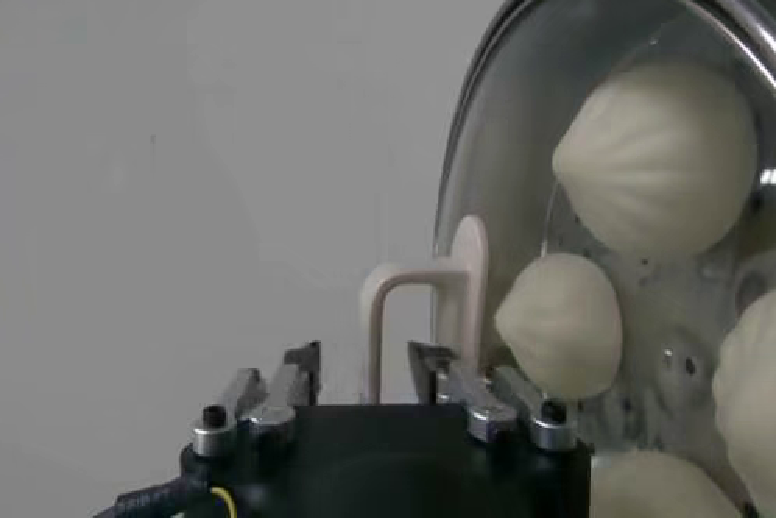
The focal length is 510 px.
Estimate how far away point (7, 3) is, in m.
0.47
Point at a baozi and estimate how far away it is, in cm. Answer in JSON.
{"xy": [653, 155], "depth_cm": 18.1}
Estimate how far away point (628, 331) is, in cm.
24.6
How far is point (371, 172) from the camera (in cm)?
50.6
